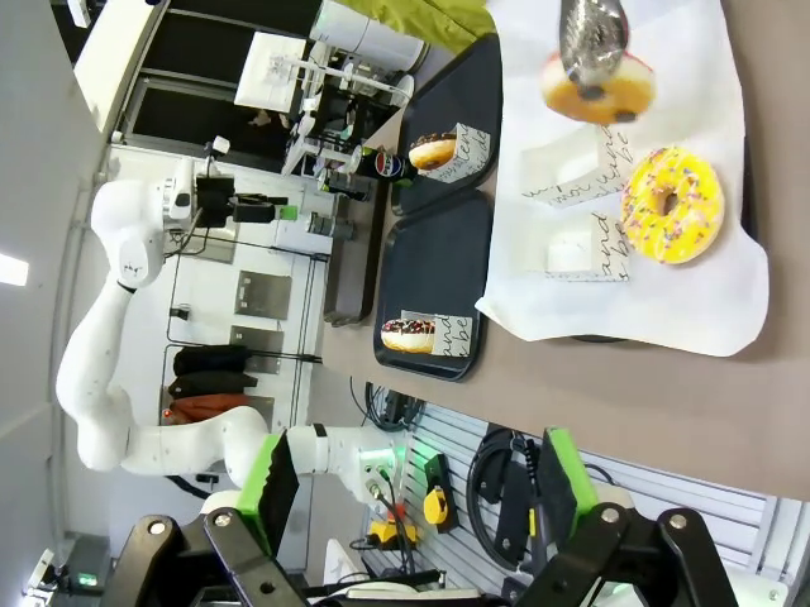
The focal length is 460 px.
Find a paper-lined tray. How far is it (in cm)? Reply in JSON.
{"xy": [704, 306], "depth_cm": 28.2}
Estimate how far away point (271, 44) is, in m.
2.727
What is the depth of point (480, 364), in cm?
56.6
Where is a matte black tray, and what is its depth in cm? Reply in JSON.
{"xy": [437, 247], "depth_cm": 68.1}
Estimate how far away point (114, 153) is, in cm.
372.6
